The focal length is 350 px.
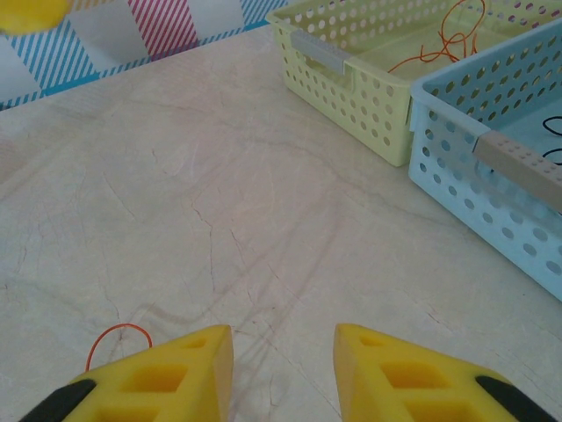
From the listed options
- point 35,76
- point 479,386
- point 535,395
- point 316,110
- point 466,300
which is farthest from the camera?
point 35,76

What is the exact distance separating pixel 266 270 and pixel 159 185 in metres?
0.14

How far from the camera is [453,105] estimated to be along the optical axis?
0.836 feet

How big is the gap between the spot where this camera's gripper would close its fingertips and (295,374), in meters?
0.12

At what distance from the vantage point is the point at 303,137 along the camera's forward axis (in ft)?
1.13

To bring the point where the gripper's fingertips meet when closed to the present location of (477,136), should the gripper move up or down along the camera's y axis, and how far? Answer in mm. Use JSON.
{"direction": "up", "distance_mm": 76}

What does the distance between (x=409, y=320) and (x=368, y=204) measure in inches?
3.84

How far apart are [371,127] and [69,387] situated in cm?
27.9

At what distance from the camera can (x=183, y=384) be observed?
64 mm

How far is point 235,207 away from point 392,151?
0.454 ft

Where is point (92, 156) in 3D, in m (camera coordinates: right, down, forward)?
(-0.199, -0.060, 0.371)

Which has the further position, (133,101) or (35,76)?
(35,76)

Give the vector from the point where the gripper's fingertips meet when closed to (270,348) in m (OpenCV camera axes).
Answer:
(-0.006, 0.047, 0.115)

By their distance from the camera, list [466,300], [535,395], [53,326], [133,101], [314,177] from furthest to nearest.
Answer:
[133,101] → [314,177] → [53,326] → [466,300] → [535,395]

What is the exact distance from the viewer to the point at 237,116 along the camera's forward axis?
1.266 ft

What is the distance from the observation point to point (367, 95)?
273mm

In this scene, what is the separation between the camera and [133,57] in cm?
56.2

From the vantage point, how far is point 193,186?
31.6cm

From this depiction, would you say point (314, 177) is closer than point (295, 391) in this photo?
No

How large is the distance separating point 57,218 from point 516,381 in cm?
36.1

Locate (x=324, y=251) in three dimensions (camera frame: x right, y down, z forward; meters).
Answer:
(0.034, 0.028, 0.250)

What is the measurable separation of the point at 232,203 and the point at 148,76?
0.999 feet

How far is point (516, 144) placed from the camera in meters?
0.17

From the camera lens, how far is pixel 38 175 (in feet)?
1.19

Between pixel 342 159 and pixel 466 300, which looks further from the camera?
pixel 342 159

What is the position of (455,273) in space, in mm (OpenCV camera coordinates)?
(117, 40, 224)

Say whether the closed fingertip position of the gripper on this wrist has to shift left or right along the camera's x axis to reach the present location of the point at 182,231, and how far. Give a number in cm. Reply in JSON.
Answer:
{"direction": "left", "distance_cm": 7.9}
